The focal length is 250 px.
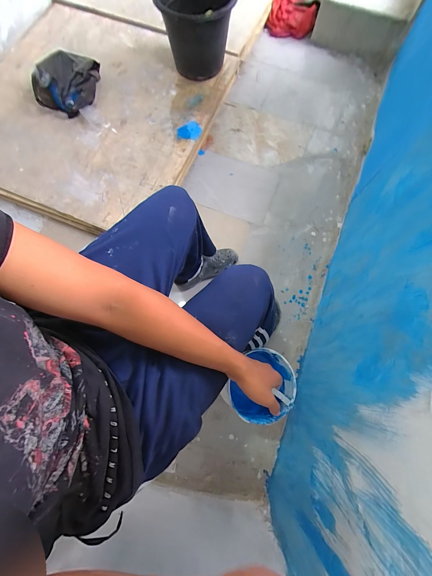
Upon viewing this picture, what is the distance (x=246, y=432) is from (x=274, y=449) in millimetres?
108

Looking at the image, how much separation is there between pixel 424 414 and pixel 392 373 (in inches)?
4.10

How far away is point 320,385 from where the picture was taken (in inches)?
28.24

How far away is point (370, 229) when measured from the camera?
30.32 inches

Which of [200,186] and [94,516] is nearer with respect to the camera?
[94,516]

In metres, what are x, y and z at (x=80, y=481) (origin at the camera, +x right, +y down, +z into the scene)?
(-0.186, 0.265, 0.339)

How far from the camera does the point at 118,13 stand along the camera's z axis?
50.05 inches

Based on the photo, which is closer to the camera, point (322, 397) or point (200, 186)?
point (322, 397)

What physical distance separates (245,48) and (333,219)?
1104 mm

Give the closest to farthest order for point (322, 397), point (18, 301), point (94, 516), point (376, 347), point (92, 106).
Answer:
1. point (18, 301)
2. point (94, 516)
3. point (376, 347)
4. point (322, 397)
5. point (92, 106)

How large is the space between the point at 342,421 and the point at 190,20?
1368 mm

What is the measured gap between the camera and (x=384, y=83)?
1187 millimetres

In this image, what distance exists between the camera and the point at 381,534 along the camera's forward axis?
0.369 m

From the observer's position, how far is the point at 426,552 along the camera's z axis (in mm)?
299

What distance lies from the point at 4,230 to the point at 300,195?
43.99 inches

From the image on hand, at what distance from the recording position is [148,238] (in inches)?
18.95

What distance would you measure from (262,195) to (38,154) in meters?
0.992

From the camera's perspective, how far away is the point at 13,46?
119.4 centimetres

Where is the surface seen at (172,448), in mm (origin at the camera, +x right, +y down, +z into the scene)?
(-70, 256, 394)

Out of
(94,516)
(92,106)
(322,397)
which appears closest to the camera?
(94,516)

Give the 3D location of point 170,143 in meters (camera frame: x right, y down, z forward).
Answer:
(-0.203, -0.648, 1.106)

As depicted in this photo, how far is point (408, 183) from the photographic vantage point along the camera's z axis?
25.49 inches

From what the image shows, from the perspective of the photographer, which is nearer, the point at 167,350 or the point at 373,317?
the point at 167,350
